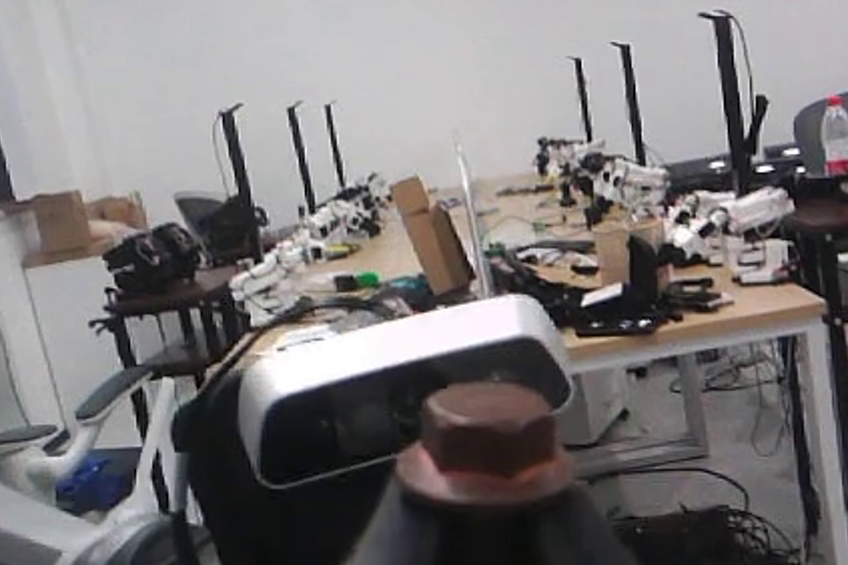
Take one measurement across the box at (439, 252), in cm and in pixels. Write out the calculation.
Actual size ~ 18.9 cm
Edge pixels: (424, 213), (455, 289)
Apparent size = sqrt((455 - 424)**2 + (289 - 213)**2) = 82 px
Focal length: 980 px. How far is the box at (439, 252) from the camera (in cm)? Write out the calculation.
Distance = focal length * actual size / apparent size = 980 * 18.9 / 82 = 225.9 cm
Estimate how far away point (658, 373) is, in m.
3.808
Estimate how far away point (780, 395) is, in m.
3.366
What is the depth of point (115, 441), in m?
2.735
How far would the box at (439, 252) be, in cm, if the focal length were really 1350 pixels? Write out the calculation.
Distance = focal length * actual size / apparent size = 1350 * 18.9 / 82 = 311.2 cm
